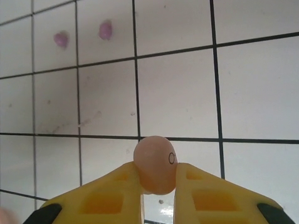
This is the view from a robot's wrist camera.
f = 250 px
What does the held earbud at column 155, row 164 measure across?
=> about 1.4 centimeters
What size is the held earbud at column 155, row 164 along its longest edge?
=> about 2.1 centimeters
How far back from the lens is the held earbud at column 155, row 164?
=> about 8.3 centimeters
